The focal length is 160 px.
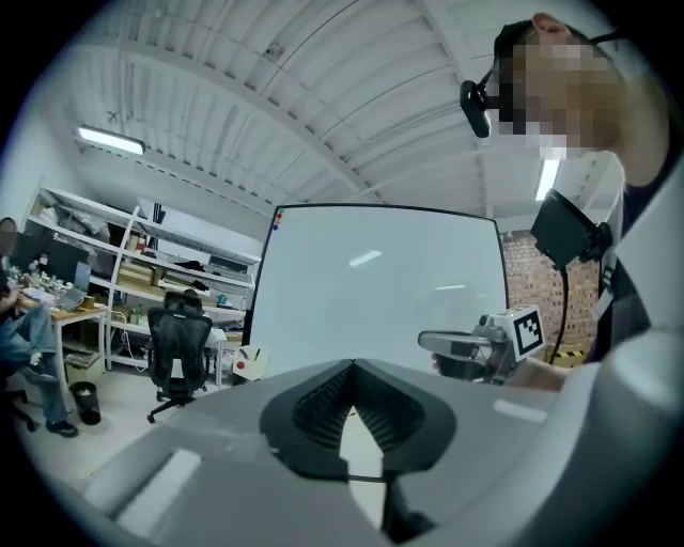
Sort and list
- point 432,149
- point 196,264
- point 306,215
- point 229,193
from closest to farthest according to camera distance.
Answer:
point 306,215 < point 432,149 < point 196,264 < point 229,193

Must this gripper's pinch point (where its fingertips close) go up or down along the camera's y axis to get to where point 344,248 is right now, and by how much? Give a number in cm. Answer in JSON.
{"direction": "up", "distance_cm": 17.8}

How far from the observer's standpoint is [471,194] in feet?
5.60

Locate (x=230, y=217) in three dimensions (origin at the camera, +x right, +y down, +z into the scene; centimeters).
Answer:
(-201.2, -105.0, 239.8)

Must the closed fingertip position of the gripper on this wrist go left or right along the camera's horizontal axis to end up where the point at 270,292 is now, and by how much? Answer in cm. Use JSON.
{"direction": "left", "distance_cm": 34.4}

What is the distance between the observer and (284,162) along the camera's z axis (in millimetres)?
1658

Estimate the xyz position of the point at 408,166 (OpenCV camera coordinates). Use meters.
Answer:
(0.720, -1.259, 1.552)

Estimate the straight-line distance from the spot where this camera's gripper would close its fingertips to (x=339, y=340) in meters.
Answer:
0.54

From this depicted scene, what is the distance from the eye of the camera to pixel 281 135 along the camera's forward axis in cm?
129.2

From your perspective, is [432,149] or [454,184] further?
[454,184]

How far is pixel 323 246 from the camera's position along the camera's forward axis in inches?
27.95

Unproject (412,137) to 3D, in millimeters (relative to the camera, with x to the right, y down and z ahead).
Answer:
(642, -1347, 1201)

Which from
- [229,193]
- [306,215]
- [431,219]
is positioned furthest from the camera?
[229,193]

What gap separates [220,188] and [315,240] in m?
2.38

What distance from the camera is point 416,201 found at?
82.59 inches

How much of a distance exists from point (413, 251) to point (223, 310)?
89.18 inches

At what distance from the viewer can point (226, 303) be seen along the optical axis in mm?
1886

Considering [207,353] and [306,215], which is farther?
[207,353]

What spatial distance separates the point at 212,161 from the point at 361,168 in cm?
198.5

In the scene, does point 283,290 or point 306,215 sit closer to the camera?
point 283,290

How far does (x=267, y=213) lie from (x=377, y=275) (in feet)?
8.49

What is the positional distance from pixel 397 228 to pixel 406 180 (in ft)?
5.09

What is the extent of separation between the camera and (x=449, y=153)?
125.8 centimetres

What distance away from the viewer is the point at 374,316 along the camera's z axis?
614 mm

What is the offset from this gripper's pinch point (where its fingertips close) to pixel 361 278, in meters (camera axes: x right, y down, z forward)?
(0.060, -0.048, 0.545)

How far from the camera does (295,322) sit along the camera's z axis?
0.65 metres

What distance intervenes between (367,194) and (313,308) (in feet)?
6.08
